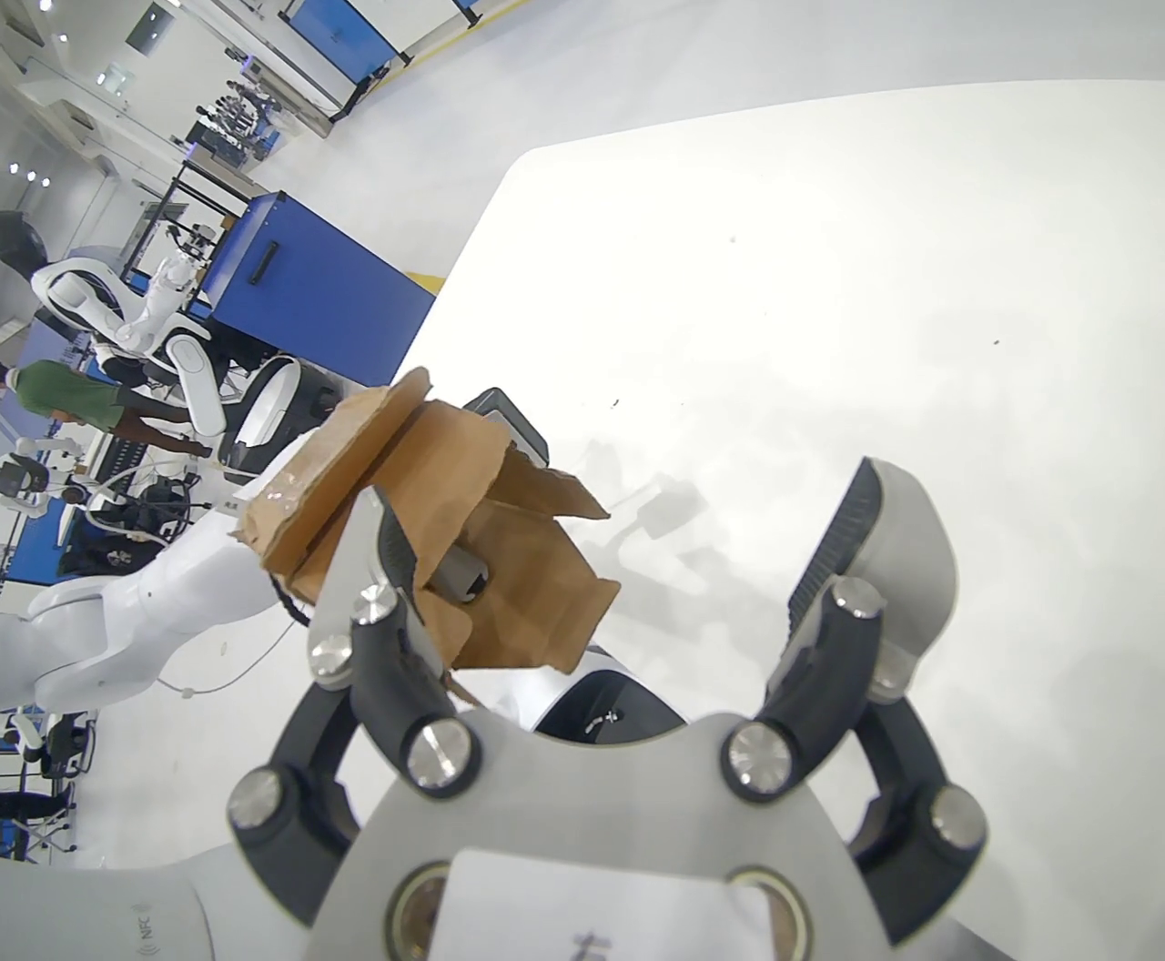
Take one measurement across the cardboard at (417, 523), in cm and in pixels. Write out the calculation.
True span ≈ 12.4 cm
Edges: (304, 444), (588, 642)
Span in pixels = √((588 − 304)² + (642 − 444)²) = 346 px
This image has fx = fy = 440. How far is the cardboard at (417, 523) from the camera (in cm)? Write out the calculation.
Depth = focal length × true span / span in pixels = 440 × 12.4 / 346 = 15.8 cm
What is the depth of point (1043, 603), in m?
0.240
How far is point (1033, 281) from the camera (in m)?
0.295
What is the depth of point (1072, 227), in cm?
29.1
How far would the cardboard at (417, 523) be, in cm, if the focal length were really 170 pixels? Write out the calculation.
Depth = focal length × true span / span in pixels = 170 × 12.4 / 346 = 6.1 cm
